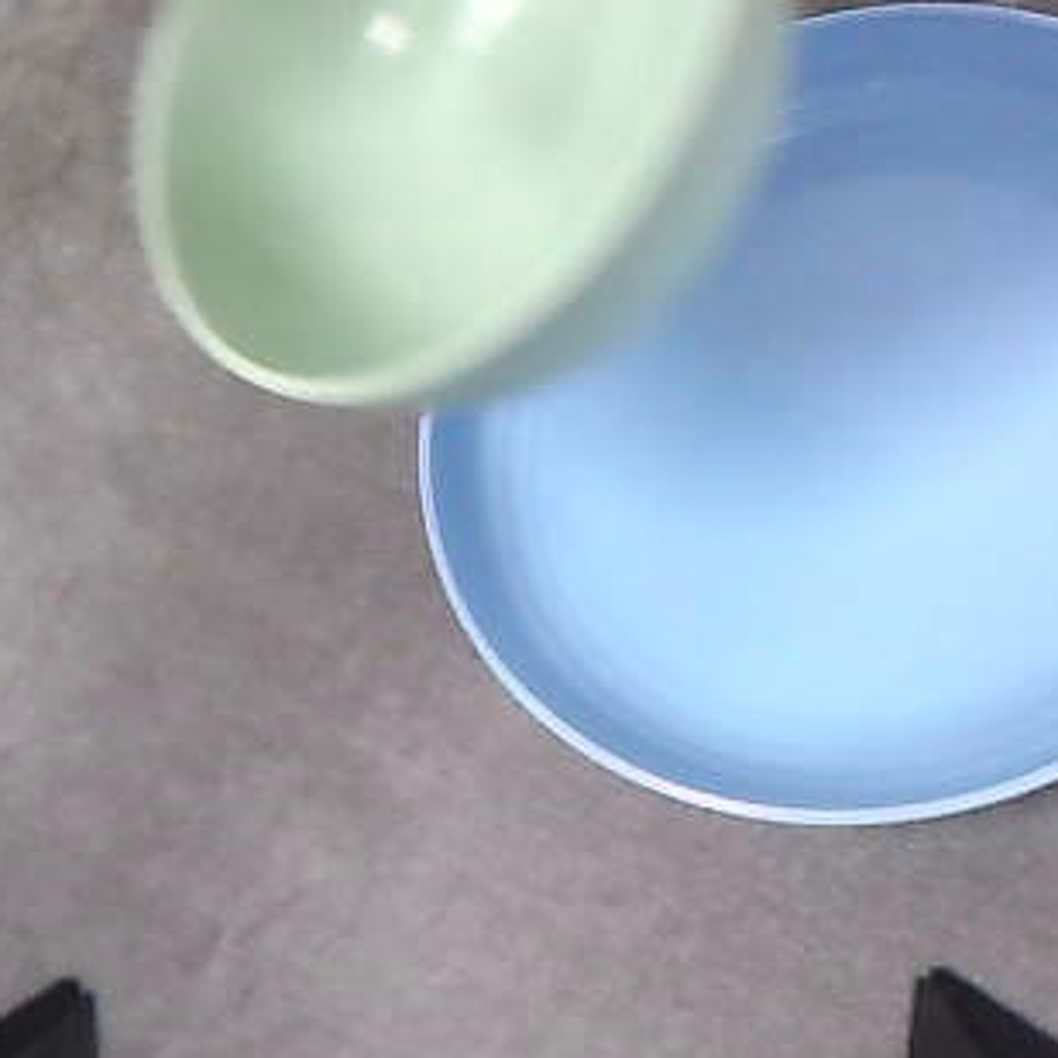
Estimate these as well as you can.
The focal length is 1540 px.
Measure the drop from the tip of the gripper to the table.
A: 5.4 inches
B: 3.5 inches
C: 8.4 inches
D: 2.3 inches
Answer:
C: 8.4 inches
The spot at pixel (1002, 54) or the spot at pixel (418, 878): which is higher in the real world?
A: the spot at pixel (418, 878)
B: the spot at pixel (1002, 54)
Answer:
B: the spot at pixel (1002, 54)
